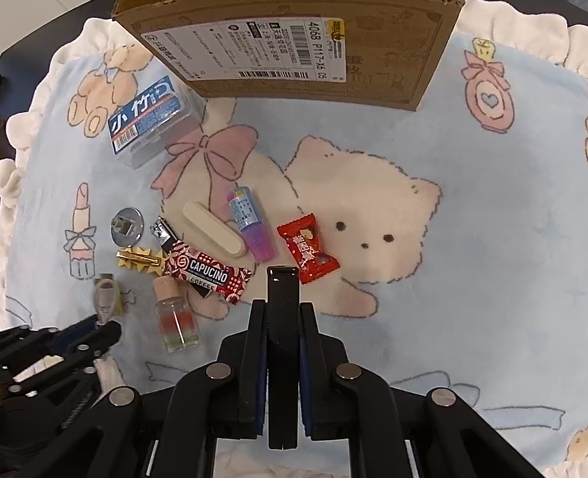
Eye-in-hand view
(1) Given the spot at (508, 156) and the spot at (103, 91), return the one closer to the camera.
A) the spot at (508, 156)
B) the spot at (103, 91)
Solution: A) the spot at (508, 156)
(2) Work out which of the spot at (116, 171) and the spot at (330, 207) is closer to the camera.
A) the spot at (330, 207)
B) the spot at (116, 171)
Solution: A) the spot at (330, 207)
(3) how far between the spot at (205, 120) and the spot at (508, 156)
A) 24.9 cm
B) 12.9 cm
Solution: A) 24.9 cm
